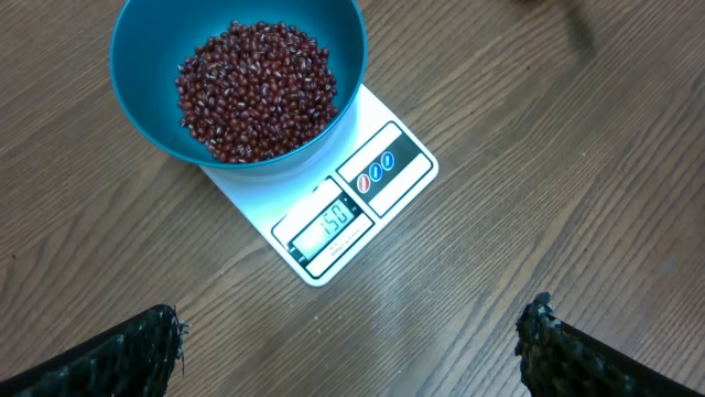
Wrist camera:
1. Need the left-right offset of the bright blue bowl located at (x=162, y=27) wrt the fingertips. Reply in plain English.
To be in line with the bright blue bowl, the fingertips should slide 14.2 cm to the left.
2. Find the left/right offset of the white scale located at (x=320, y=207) relative to the tips of the gripper. Reply in plain English.
Taken left-right from the claw, the white scale is located 2.7 cm to the left.
3. What's the remaining forward stroke to the white scale? Reply in plain English.
The remaining forward travel before the fingers are even with the white scale is 19.3 cm.
